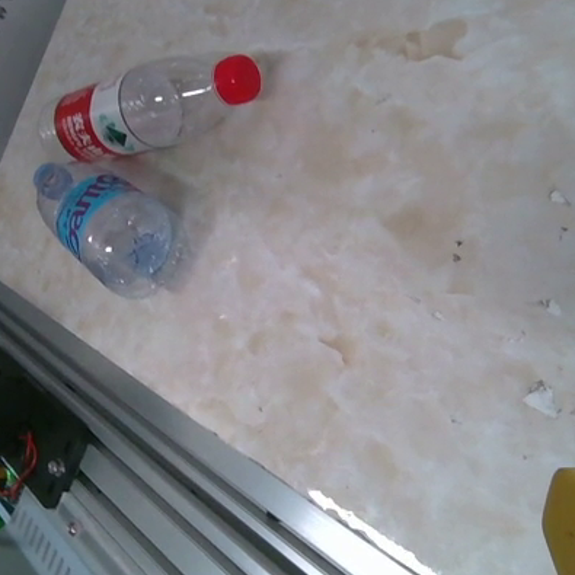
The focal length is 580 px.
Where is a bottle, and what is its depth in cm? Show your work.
Location: (175, 99)
Endpoints: (137, 66), (164, 146)
Size in the image = √((164 − 137)² + (146 − 66)²) = 84 px
True size ≈ 6.2 cm
Depth = focal length × true size ÷ size in the image = 580 × 6.2 ÷ 84 = 42.8 cm
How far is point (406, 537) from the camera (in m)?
0.280
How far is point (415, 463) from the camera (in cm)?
28.6
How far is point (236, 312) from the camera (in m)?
0.386
